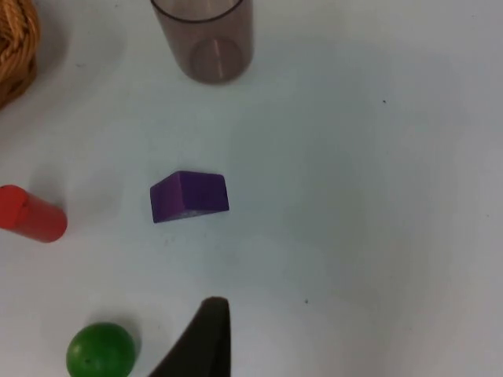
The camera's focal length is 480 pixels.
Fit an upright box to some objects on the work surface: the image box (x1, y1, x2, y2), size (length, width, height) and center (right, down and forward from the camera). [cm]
1. purple block: [150, 171, 229, 223]; [5.7, 3.2, 3.2]; [-4.7, 0.7, 35.2] cm

